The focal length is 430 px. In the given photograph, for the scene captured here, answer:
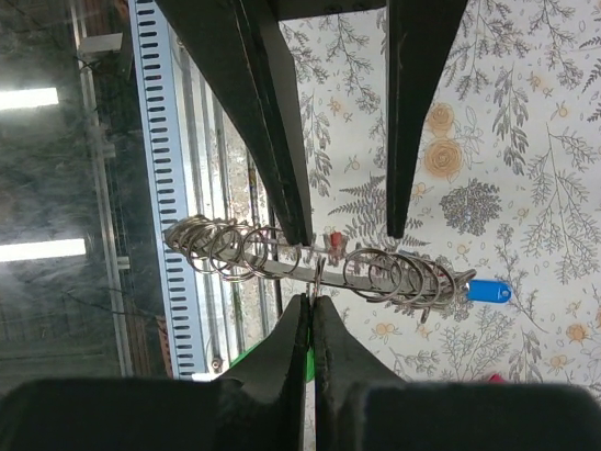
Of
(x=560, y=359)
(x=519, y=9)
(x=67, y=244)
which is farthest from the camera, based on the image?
(x=67, y=244)

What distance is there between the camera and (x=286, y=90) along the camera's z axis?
132mm

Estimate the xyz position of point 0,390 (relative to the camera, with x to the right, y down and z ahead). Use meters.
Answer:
(-0.367, 0.202, 0.523)

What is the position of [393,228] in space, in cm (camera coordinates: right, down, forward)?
(2.9, 0.1, 13.6)

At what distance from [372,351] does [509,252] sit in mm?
182

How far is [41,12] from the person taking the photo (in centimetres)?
47.1

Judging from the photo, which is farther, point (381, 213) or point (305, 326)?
point (381, 213)

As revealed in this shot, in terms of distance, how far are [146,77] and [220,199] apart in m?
0.150

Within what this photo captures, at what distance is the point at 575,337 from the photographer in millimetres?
448

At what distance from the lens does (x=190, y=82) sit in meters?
0.462

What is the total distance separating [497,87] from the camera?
1.417 ft

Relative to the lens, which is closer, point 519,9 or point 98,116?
point 519,9

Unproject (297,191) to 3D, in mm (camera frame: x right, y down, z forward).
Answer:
(-1, -10, 134)

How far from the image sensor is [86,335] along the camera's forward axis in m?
0.504

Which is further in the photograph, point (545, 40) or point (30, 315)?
point (30, 315)

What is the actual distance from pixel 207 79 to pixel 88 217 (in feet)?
1.433

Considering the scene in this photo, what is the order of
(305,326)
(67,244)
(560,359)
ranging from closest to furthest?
1. (305,326)
2. (560,359)
3. (67,244)

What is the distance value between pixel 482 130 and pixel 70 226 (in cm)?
46.0

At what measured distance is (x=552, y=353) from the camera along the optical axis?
1.482ft

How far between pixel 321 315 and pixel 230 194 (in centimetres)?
36.9

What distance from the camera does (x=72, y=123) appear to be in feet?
1.572

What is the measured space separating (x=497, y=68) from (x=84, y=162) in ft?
1.471

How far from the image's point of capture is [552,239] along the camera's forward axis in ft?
1.445
